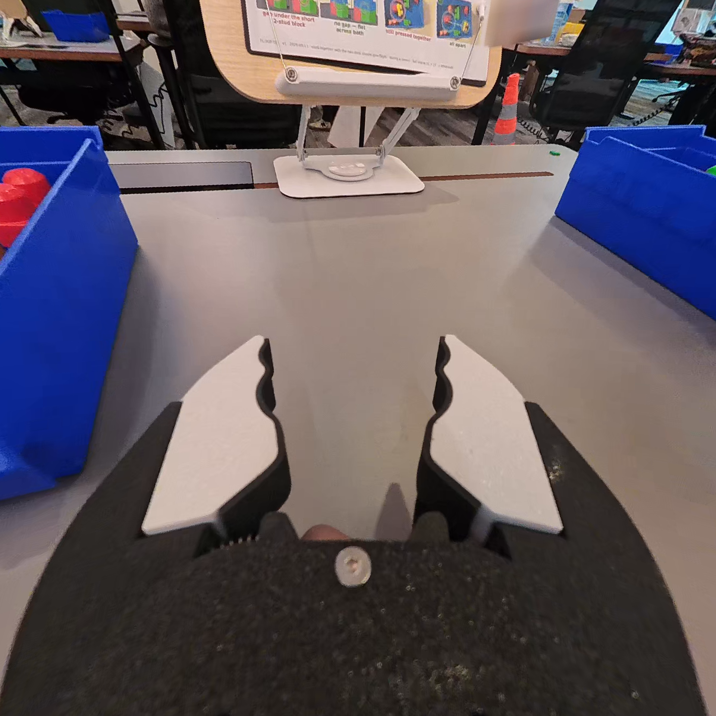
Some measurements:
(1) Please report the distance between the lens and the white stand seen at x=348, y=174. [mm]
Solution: 469 millimeters.
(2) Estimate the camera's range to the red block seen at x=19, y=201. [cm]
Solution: 22.9 centimeters.
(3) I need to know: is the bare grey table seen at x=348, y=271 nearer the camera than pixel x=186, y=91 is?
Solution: Yes.
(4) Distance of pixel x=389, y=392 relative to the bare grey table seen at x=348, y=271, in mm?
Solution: 157 millimeters.
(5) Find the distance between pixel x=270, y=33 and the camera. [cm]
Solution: 30.8 centimeters.
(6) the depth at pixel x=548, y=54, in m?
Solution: 1.935 meters.
